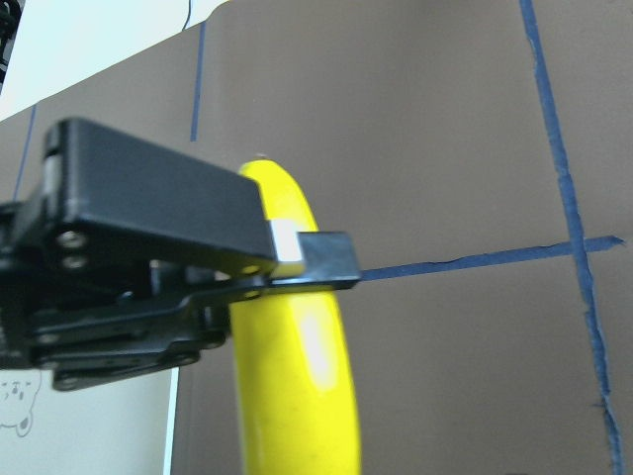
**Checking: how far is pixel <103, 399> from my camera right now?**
The depth is 53.2 centimetres.

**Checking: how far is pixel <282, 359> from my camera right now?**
The depth is 15.8 centimetres.

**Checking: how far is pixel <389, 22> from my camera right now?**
The depth is 48.3 centimetres.

